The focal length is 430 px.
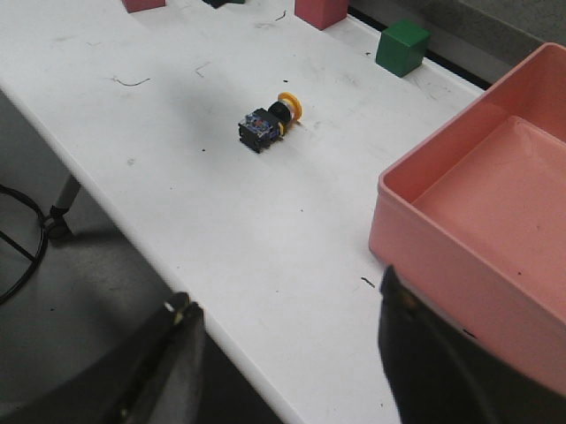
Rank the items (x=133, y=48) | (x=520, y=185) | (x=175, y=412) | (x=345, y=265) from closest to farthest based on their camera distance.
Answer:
1. (x=175, y=412)
2. (x=345, y=265)
3. (x=520, y=185)
4. (x=133, y=48)

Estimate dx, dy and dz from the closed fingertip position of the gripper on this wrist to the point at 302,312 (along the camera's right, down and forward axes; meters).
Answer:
(0.017, 0.068, 0.277)

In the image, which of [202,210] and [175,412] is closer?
[175,412]

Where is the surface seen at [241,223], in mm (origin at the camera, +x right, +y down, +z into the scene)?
(-40, 23, 448)

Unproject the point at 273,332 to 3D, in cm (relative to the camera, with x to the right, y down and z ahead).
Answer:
(-0.6, 11.4, 38.1)

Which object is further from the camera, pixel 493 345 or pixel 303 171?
pixel 303 171

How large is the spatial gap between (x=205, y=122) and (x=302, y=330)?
0.28 m

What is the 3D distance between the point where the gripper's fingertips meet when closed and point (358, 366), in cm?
28.0

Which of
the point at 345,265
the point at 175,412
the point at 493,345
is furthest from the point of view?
the point at 345,265

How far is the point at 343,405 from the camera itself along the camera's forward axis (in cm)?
35.0

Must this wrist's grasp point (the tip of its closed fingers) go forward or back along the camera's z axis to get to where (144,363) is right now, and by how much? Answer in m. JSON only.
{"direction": "back", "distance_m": 0.038}

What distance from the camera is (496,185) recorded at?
48.7 cm

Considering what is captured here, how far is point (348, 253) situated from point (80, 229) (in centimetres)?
106.4

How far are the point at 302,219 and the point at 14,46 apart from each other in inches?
18.79

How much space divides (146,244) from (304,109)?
26.4 cm

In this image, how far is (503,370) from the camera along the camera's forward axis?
0.07 metres

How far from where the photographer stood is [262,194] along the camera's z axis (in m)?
0.47

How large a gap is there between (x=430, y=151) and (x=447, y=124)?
0.03 metres

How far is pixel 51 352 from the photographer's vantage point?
105.7cm

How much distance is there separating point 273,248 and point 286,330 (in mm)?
84

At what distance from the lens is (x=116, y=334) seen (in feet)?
3.58

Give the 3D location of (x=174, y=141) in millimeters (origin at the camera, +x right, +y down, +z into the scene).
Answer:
(-124, -70, 512)

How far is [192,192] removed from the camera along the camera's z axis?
0.47 meters

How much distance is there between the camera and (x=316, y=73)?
23.76 inches

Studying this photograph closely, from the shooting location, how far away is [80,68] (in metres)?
0.58

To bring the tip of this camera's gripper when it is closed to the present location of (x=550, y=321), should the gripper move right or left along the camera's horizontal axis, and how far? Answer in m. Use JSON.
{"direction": "right", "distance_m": 0.181}

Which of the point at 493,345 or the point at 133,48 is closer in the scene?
the point at 493,345
